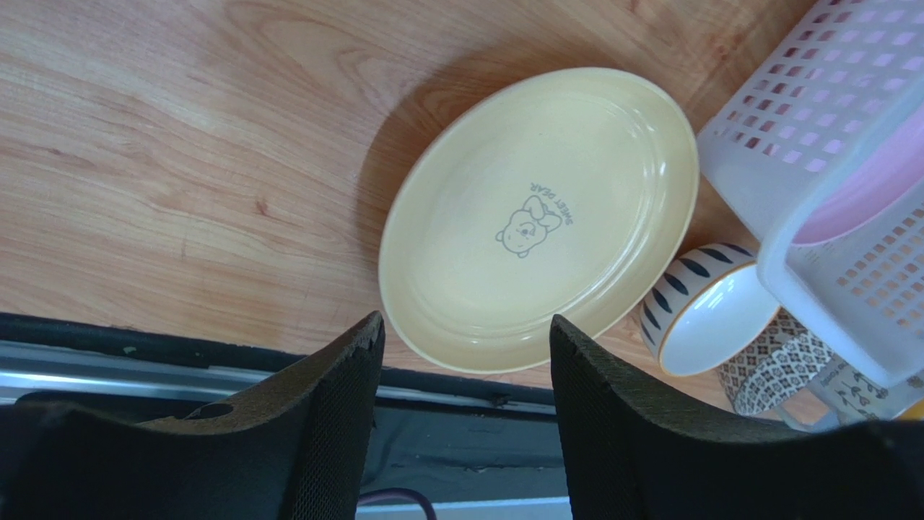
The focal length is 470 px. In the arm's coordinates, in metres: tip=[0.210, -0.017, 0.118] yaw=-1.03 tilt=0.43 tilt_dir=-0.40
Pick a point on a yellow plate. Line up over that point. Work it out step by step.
Yellow plate: pixel (537, 217)
Spot straight below the gripper: (401, 201)
Offset right in the image: about 0.087 m
Offset up in the image: about -0.039 m
Image right, in the arm's axes = (cos(yaw), sin(yaw)) = (cos(-1.03), sin(-1.03)) = (0.515, -0.857)
Image up, in the arm's axes = (-sin(yaw), cos(yaw)) = (0.857, 0.515)
Move = offset right * image right + offset up * image up = 0.087 * (0.515, -0.857) + (-0.039) * (0.857, 0.515) = (0.011, -0.095) m
Target = tip + move = (0.210, -0.017) + (0.011, -0.095) = (0.221, -0.112) m
Distance to move = sqrt(0.011^2 + (-0.095)^2) = 0.096 m
Lined up to begin with (within 0.02 m)? 0.096 >= 0.02, so no
